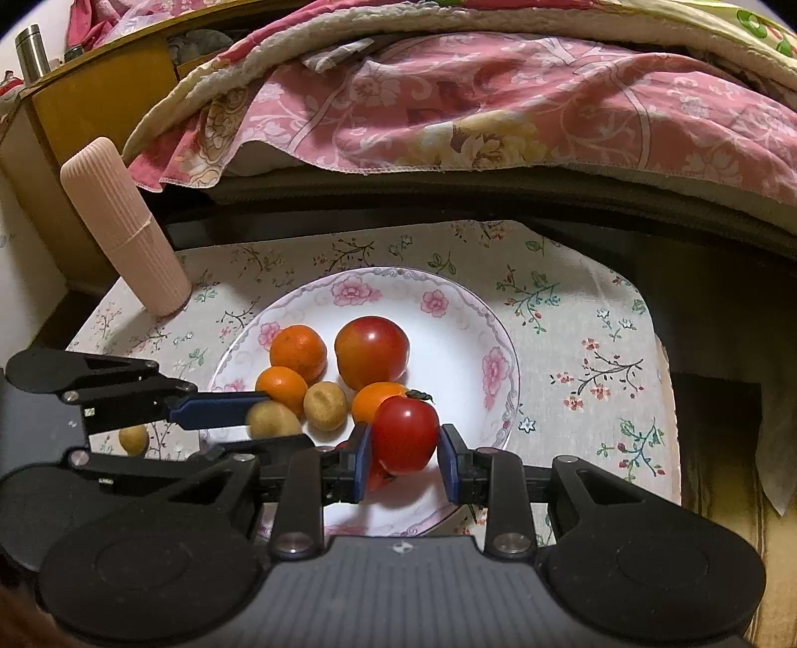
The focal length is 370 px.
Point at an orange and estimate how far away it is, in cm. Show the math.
Location: (297, 347)
Edge pixels: (291, 369), (311, 328)
Span in pixels = √((311 - 291)² + (369 - 328)²) = 46 px
Real span ≈ 2.8 cm
Depth = focal length × real span / span in pixels = 370 × 2.8 / 46 = 22.5 cm
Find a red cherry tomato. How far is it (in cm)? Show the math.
Location: (405, 423)
Edge pixels: (405, 397), (405, 474)
Span in pixels = 474 - 397 = 77 px
Real span ≈ 3.0 cm
Depth = focal length × real span / span in pixels = 370 × 3.0 / 77 = 14.4 cm
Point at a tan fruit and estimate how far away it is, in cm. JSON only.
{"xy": [269, 417], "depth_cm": 16.9}
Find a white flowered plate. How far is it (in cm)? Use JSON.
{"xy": [463, 361], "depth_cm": 21.1}
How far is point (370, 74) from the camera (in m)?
0.201
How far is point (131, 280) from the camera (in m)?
0.277
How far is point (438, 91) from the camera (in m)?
0.198
